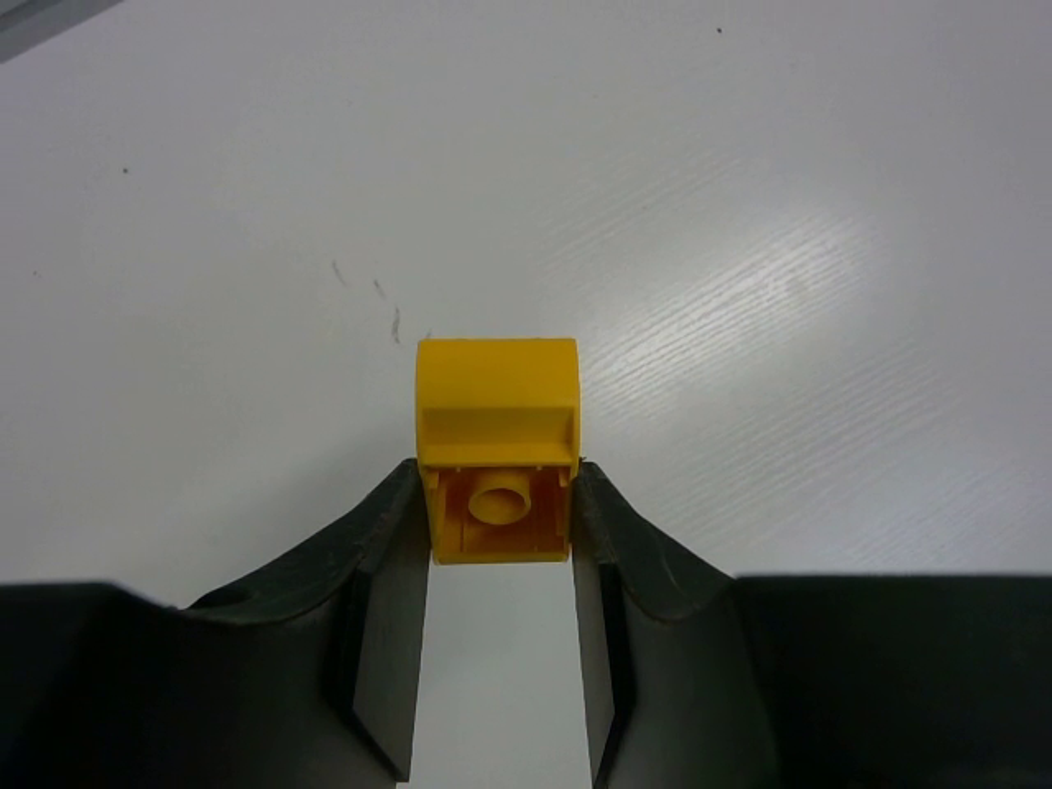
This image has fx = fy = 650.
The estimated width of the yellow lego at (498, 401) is 3.1cm.
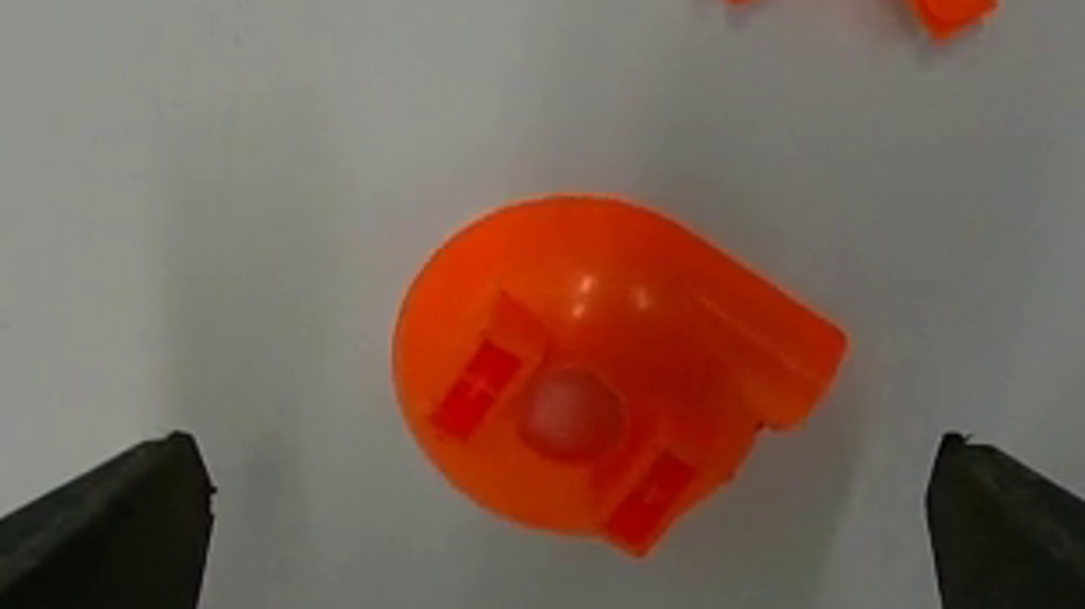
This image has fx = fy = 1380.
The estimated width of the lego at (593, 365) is 4.5cm.
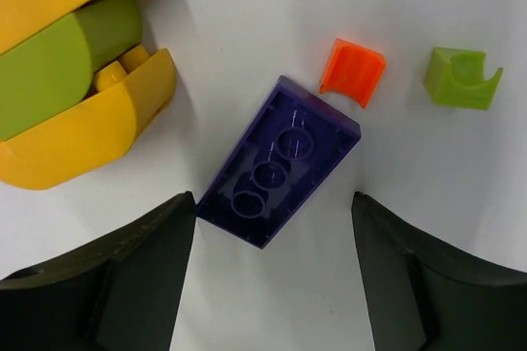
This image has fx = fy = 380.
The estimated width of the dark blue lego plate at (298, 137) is 3.2cm.
